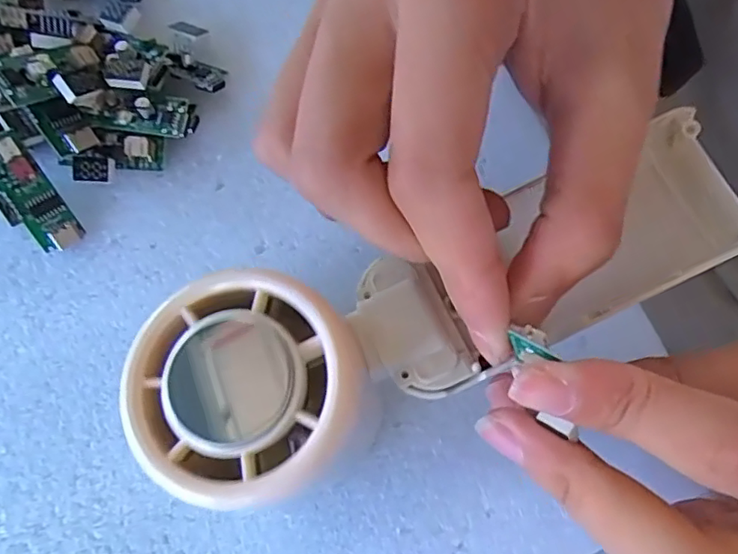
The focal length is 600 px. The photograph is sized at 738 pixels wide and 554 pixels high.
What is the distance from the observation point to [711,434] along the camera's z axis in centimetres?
11.5

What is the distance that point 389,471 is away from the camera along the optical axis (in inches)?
7.17

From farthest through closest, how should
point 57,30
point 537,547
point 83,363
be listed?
point 57,30 > point 83,363 > point 537,547

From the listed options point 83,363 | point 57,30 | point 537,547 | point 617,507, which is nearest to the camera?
point 617,507

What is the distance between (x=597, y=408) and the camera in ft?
0.399

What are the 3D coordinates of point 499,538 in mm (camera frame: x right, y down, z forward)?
(39, 79, 175)

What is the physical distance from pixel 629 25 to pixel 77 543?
207 millimetres

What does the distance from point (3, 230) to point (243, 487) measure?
0.462 ft

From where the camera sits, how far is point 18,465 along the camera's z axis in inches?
7.39

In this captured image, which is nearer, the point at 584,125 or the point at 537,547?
the point at 584,125

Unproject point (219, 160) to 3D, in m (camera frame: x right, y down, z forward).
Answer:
(-0.052, -0.041, 0.213)

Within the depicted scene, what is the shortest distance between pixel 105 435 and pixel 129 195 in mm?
81

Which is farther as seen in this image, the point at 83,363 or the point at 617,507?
the point at 83,363

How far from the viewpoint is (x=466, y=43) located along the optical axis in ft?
0.374

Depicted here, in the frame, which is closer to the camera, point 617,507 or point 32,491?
point 617,507

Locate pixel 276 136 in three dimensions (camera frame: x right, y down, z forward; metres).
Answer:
(-0.021, -0.032, 0.139)

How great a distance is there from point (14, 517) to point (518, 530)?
0.504ft

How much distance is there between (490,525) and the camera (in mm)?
176

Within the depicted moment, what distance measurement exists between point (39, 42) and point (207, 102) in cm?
5.7

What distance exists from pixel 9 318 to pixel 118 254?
0.133 ft

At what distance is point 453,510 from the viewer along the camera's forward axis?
178 millimetres

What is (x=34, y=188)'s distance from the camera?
0.200 meters

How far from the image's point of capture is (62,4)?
23.3cm
